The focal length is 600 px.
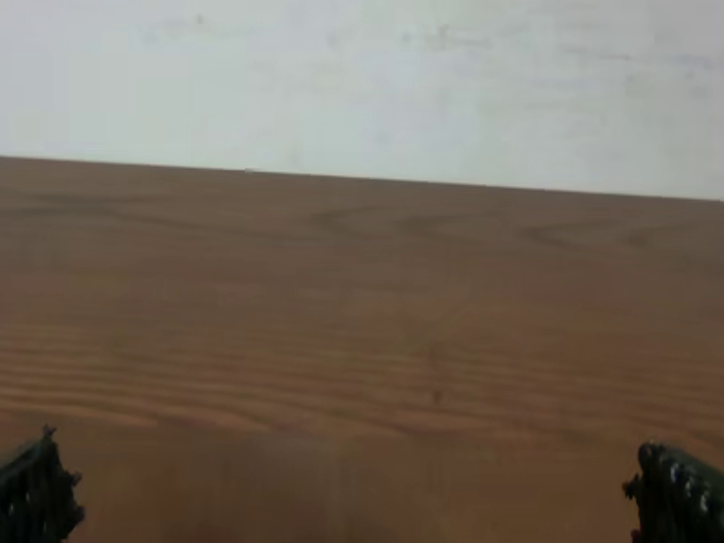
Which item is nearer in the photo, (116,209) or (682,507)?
(682,507)

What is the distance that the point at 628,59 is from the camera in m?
0.56

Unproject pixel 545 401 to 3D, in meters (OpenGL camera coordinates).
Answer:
(0.110, -0.078, -0.355)

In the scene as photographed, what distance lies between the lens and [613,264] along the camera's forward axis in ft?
1.64

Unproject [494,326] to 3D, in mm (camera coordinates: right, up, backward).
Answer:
(92, -38, -414)

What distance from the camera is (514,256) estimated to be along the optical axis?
0.50 meters

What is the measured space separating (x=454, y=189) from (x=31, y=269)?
1.269 feet

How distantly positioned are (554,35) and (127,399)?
478mm

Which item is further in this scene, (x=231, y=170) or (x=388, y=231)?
(x=231, y=170)

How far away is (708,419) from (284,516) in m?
0.25

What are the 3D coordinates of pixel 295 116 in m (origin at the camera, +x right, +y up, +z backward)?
(-0.065, 0.152, -0.582)

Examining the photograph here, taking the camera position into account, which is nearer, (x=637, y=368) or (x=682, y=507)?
(x=682, y=507)

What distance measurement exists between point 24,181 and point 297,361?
36.1 centimetres

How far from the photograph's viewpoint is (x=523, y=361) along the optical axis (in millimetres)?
385

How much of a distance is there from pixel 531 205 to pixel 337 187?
0.635 feet

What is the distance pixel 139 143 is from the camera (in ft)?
1.95

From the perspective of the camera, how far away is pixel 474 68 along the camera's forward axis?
56.2 centimetres

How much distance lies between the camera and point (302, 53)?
551mm

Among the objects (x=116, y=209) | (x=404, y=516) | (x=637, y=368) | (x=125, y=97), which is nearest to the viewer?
(x=404, y=516)

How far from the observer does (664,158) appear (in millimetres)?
619

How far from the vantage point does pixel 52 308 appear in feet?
1.30

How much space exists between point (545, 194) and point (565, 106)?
89mm

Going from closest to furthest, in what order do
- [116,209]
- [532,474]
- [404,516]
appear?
[404,516], [532,474], [116,209]
